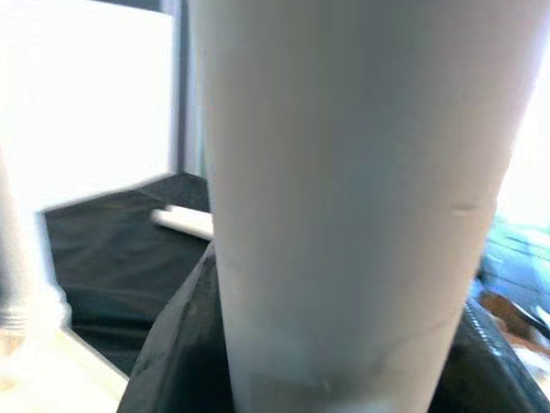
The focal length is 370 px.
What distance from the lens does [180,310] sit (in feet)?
0.207

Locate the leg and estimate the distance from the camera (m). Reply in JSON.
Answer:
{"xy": [348, 219], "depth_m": 0.047}

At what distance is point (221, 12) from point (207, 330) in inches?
1.78

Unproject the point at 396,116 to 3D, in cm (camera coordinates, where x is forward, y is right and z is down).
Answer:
(4.2, 1.4, -1.0)

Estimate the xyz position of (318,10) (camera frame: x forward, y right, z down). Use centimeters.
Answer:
(3.9, 0.5, -2.0)

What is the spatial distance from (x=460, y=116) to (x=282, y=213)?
24 millimetres

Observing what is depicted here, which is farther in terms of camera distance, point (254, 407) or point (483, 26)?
point (254, 407)

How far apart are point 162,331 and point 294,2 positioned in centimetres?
5.3

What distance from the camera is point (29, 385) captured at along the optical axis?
31.2 cm

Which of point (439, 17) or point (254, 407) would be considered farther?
point (254, 407)

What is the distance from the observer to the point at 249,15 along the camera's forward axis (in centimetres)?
4.1

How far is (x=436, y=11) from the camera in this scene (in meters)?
0.038

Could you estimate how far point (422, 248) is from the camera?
0.160 ft

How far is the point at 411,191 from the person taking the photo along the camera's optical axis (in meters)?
0.045

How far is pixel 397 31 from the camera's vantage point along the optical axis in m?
0.039

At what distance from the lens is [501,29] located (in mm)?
39

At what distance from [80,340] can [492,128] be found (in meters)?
0.425
